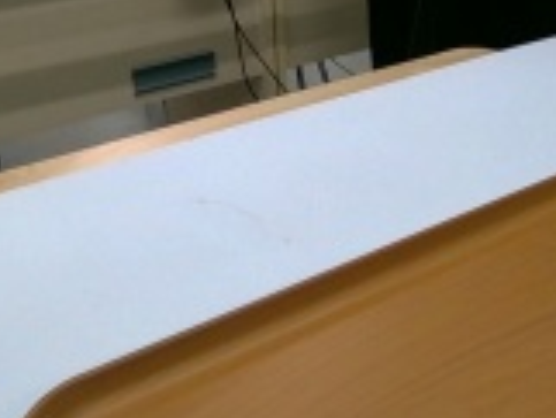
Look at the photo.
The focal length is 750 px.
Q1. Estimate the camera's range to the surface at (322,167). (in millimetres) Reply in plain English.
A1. The surface at (322,167) is at a depth of 459 millimetres.

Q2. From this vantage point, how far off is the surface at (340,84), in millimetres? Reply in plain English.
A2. In camera coordinates, the surface at (340,84) has a depth of 693 millimetres.

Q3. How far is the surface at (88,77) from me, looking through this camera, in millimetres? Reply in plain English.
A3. The surface at (88,77) sits 1507 millimetres from the camera.

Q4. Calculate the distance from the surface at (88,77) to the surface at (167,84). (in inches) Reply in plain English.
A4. Taking depth into account, the surface at (88,77) and the surface at (167,84) are 7.2 inches apart.

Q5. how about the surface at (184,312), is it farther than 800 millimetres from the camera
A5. Nope

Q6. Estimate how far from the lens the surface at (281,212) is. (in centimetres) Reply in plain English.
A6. From the lens, the surface at (281,212) is about 40.4 centimetres away.

